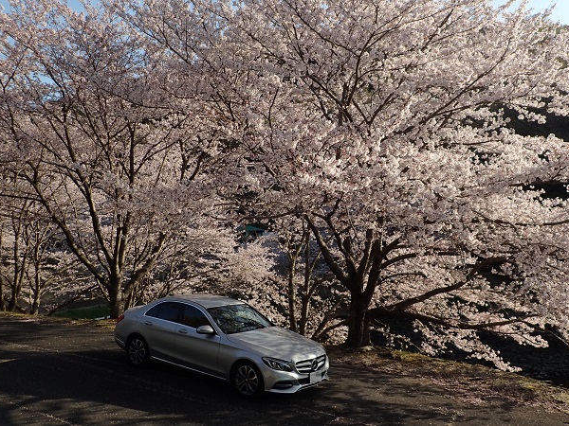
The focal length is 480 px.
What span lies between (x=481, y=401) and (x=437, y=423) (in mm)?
1451

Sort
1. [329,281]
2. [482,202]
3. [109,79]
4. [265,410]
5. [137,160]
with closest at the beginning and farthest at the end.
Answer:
[265,410], [482,202], [109,79], [137,160], [329,281]

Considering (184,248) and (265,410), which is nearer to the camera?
(265,410)

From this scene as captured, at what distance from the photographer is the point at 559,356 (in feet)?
83.3

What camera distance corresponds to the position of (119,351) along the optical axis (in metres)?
9.84

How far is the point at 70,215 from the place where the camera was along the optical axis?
1808cm

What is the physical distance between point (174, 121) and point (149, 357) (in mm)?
6649

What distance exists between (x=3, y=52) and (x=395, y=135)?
33.3 feet

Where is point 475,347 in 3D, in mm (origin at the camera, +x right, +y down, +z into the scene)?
(5483, 3876, 13832)

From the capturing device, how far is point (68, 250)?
25597mm

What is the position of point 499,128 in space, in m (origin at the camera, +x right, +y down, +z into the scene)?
(5.53, -2.18, 12.39)

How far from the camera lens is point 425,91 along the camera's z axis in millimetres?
10249

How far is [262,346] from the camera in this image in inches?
295

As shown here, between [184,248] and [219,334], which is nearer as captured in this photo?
[219,334]

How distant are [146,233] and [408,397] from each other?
9.33 meters

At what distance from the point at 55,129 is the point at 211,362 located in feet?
27.8

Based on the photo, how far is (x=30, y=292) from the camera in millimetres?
24712

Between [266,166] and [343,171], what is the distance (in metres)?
1.91

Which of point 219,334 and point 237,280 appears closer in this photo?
point 219,334

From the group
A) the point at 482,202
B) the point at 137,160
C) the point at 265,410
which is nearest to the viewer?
the point at 265,410

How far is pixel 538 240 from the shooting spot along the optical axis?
9.07 m

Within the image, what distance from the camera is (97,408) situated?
6759 millimetres

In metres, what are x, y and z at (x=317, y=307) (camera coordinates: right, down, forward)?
(1.63, 4.68, 24.01)
